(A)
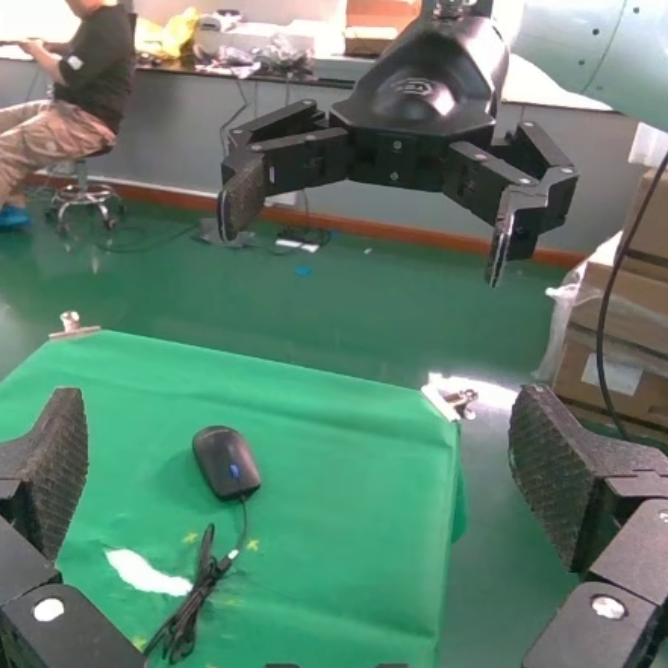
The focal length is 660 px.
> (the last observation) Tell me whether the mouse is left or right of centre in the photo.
left
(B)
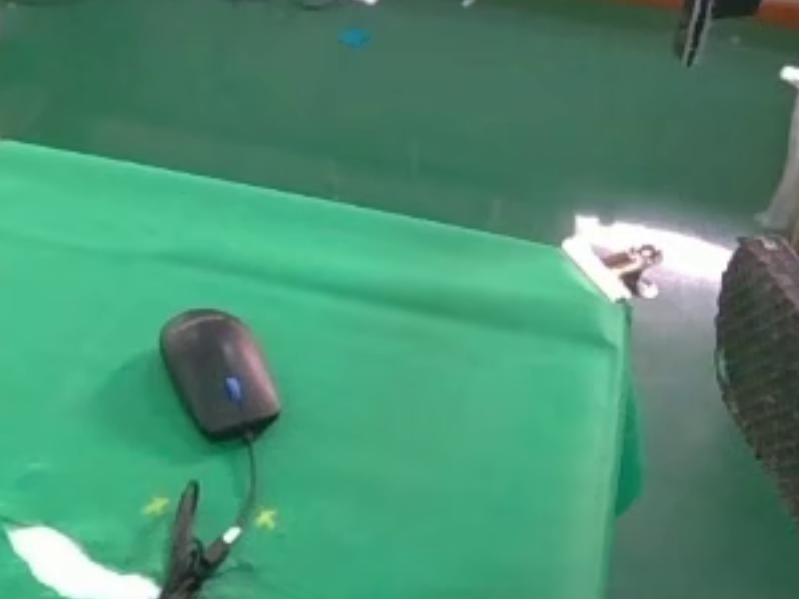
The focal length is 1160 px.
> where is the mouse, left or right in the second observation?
left
